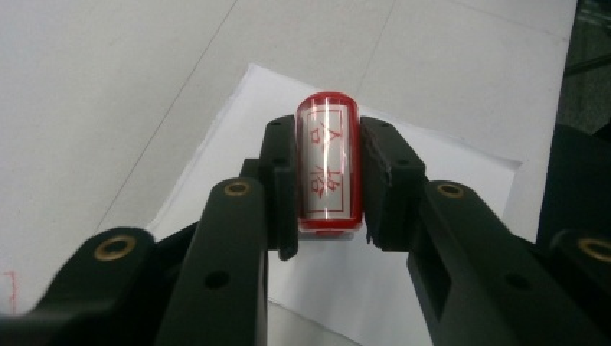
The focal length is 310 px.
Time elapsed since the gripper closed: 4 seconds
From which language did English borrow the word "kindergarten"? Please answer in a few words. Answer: From German.
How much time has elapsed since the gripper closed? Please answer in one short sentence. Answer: 4 seconds have elapsed since the gripper closed.
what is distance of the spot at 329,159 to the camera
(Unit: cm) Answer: 10.3 cm.
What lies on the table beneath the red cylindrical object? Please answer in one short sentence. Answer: A sheet of white paper lies beneath the red cylindrical object.
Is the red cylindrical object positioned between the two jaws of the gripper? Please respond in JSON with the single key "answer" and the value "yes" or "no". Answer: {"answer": "yes"}
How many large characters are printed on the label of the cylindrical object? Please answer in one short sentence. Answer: There are two large characters printed on the label.
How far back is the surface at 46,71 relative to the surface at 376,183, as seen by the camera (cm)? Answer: 8.6 cm.
